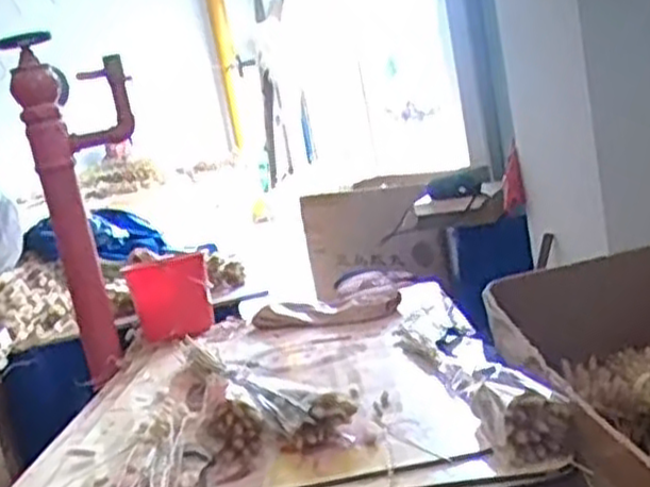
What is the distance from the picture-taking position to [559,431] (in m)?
0.907

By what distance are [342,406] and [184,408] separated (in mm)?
329

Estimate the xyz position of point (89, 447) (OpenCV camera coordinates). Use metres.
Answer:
(-0.354, 0.307, 1.246)

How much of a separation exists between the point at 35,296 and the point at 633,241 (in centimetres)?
168.0

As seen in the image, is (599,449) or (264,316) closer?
(599,449)

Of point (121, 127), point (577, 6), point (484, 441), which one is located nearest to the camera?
point (484, 441)

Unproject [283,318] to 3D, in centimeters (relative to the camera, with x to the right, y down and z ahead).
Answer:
(-9.6, 17.5, 191.6)

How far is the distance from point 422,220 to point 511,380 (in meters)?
1.948

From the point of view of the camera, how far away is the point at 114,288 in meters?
2.250

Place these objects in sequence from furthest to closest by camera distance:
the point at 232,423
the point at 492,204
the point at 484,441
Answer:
the point at 492,204 > the point at 232,423 > the point at 484,441

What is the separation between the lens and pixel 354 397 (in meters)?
1.256

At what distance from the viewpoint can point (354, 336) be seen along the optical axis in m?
1.684

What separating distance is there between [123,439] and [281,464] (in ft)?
1.070

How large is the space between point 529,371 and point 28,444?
1.967 metres

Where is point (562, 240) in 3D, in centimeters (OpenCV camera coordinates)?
(55.0, -0.6, 189.2)

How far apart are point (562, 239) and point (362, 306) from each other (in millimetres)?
495

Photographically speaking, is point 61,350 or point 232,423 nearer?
point 232,423

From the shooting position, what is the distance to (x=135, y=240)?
2.863 metres

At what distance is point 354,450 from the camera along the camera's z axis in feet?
3.503

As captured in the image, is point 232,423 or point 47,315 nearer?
point 232,423

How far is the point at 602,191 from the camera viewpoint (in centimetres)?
156.2

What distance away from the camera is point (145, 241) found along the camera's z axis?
2.837 m

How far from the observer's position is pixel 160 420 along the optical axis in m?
1.265
